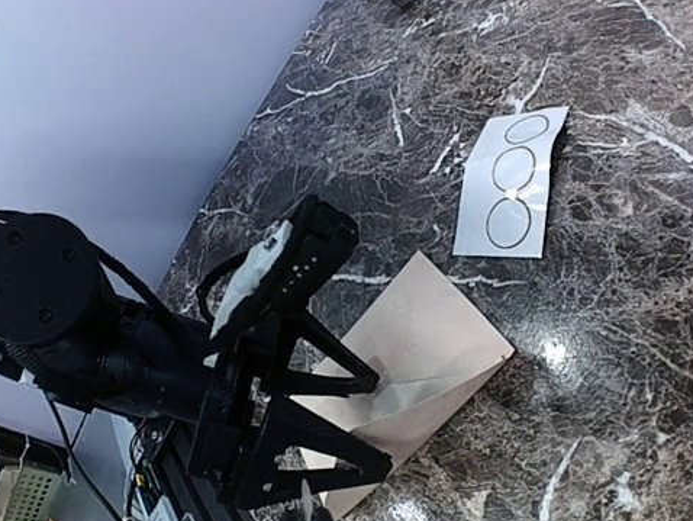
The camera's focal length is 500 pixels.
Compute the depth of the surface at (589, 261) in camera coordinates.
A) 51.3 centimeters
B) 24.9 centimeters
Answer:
B
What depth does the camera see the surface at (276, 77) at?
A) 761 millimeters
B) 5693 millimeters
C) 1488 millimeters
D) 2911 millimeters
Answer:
A
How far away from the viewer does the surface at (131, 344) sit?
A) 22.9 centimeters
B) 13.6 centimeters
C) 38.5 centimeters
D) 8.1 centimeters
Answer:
A
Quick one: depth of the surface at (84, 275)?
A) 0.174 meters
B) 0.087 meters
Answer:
A
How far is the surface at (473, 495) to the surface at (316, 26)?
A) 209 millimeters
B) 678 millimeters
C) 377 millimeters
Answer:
B
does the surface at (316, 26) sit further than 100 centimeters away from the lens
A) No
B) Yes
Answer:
A
